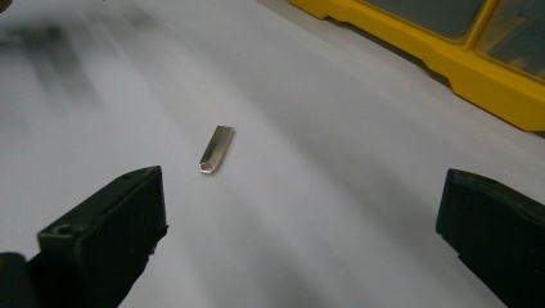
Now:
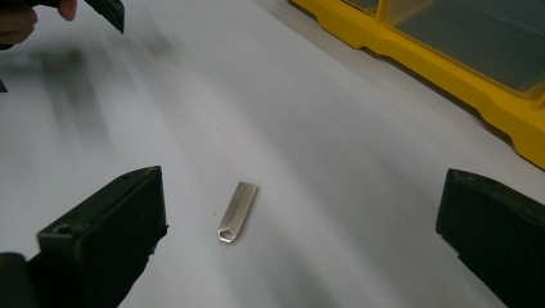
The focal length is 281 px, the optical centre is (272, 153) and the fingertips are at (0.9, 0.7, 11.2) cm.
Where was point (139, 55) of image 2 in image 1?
[119, 29]
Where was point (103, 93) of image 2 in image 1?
[88, 61]
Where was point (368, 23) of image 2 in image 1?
out of view
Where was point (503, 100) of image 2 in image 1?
[441, 48]
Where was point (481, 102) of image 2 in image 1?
[424, 51]
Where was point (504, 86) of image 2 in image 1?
[440, 36]
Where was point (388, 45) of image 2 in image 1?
[347, 11]
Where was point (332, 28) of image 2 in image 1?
[298, 2]
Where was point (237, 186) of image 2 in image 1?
[215, 130]
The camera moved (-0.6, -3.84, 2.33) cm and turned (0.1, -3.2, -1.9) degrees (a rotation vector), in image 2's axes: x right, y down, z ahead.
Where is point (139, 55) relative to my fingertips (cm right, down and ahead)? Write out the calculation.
Match in image 1: (119, 29)
Lens distortion: small
With the camera's turn undone = (119, 29) rotated by (-0.1, 3.2, 1.9) degrees = (143, 28)
Disparity in y = 28 - 55 = -27 px
Pixels from centre = 28 - 153 = -125 px
Depth = (focal length * move down - pixels from centre * move ahead) / disparity = (281 * (-3.84) - (-125) * 2.33) / (-27) = (-1079.04 - (-291.25)) / (-27) = -787.79 / (-27) = 29.2 cm
Right of the camera = (x - centre x) * depth / focal length = (139 - 272) * 29.2 / 281 = -13.8 cm
Down from the camera = (y - centre y) * depth / focal length = (55 - 153) * 29.2 / 281 = -10.2 cm
Offset = (right, down, depth) - fingertips = (-13.8, -10.2, 29.2) - (0.9, 0.7, 11.2) = (-14.7, -10.9, 18.0) cm
Would closing now pinch that exact spot? no
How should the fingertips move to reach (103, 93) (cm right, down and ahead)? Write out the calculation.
Match in image 1: (88, 61)
Lens distortion: small
With the camera's turn undone = (88, 61) rotated by (-0.1, 3.2, 1.9) degrees = (113, 59)
Disparity in y = 59 - 93 = -34 px
Pixels from centre = 59 - 153 = -94 px
Depth = (focal length * move down - pixels from centre * move ahead) / disparity = (281 * (-3.84) - (-94) * 2.33) / (-34) = (-1079.04 - (-219.02)) / (-34) = -860.02 / (-34) = 25.3 cm
Right of the camera: about -15.4 cm
Down from the camera: about -5.5 cm
Offset = (right, down, depth) - fingertips = (-15.4, -5.5, 25.3) - (0.9, 0.7, 11.2) = (-16.3, -6.2, 14.1) cm
Would closing now pinch that exact spot? no
